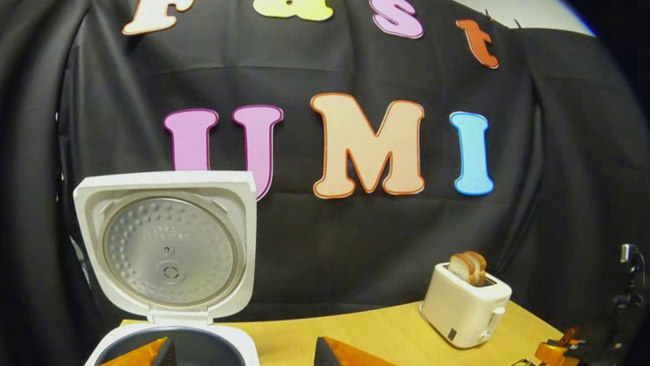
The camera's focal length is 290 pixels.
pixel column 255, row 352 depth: 28.3 centimeters
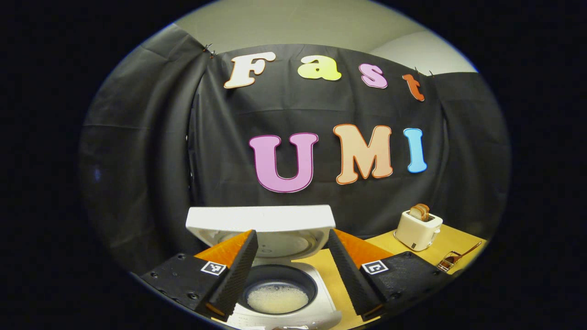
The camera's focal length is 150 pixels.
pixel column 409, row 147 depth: 59.0 centimeters
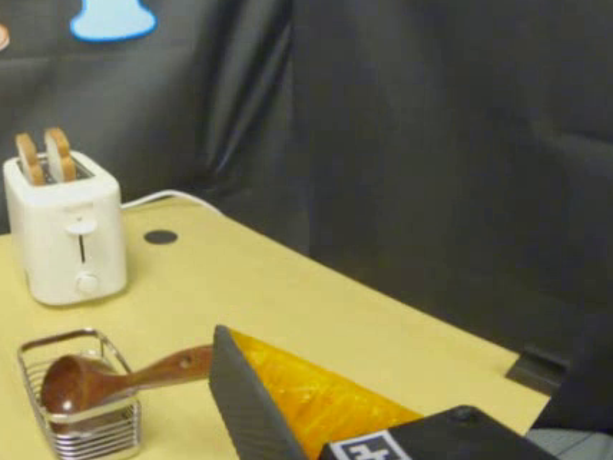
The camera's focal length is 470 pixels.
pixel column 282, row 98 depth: 100.7 centimeters
